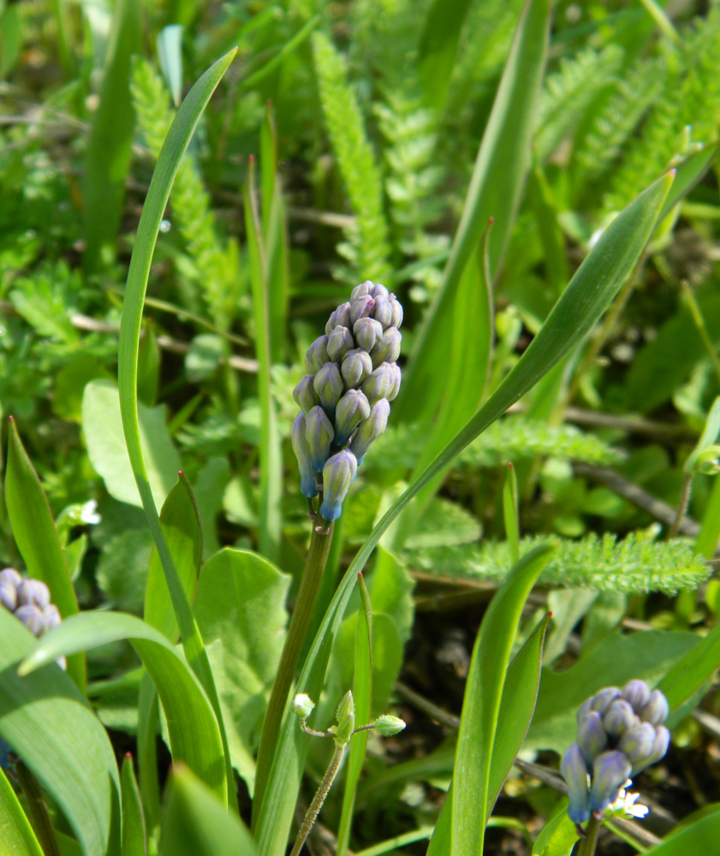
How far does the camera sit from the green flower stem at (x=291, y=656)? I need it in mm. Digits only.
162
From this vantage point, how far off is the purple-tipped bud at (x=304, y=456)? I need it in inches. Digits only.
6.0
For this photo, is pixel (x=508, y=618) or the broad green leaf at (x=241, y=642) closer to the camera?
pixel (x=508, y=618)
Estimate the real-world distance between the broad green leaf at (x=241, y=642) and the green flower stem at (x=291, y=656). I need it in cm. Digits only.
2.8
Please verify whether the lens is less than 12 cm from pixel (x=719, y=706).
No
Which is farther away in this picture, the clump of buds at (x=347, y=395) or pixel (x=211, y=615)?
pixel (x=211, y=615)
